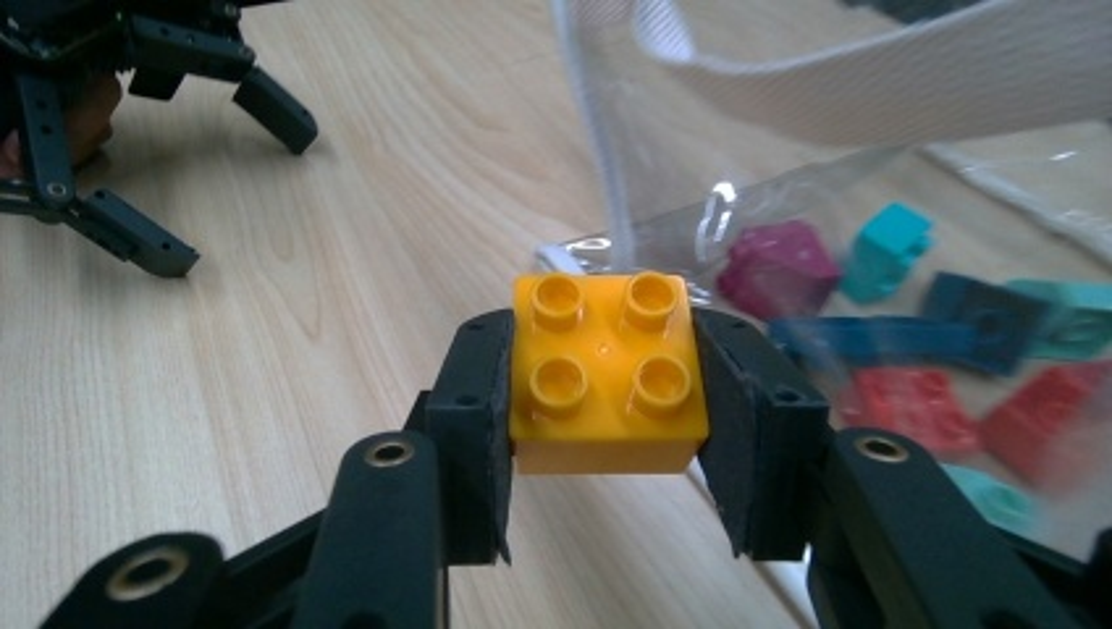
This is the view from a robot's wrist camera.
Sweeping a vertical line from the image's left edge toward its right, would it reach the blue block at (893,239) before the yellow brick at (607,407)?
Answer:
No.
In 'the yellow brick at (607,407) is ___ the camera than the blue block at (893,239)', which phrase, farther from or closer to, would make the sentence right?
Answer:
Closer to.
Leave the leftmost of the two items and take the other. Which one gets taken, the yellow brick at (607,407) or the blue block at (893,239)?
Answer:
The blue block.
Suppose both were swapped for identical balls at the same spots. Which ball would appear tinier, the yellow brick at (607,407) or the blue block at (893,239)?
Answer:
The blue block.
